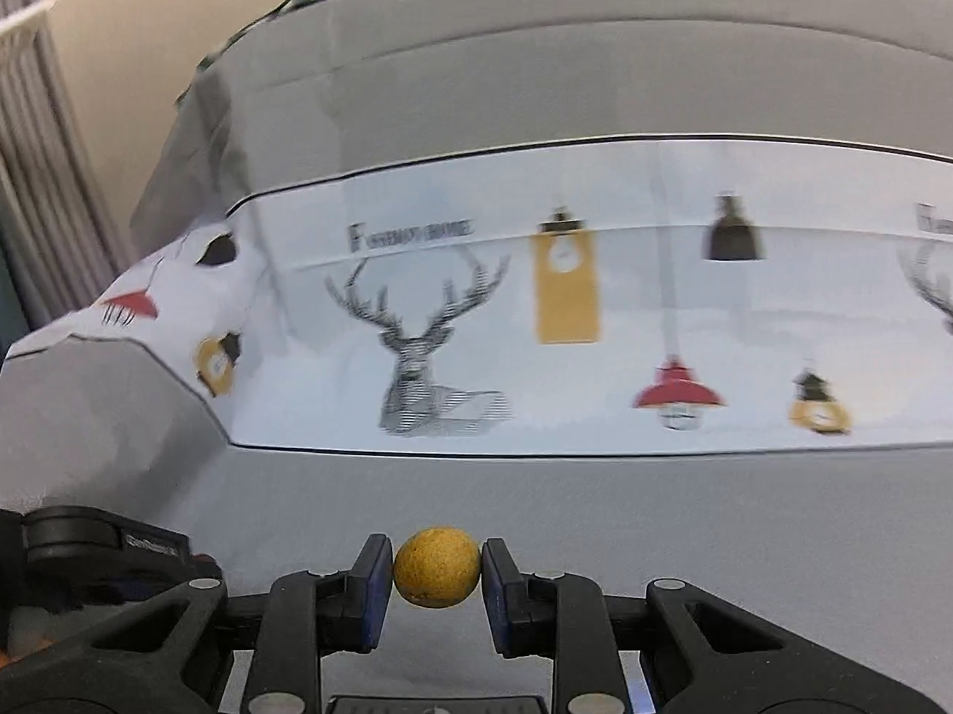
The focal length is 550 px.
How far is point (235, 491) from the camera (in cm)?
47.3
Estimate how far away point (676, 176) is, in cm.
43.9
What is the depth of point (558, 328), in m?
0.500
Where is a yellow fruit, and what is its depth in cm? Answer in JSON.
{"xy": [436, 566], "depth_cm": 13.6}
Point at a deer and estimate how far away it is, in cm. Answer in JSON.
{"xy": [415, 406], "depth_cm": 51.9}
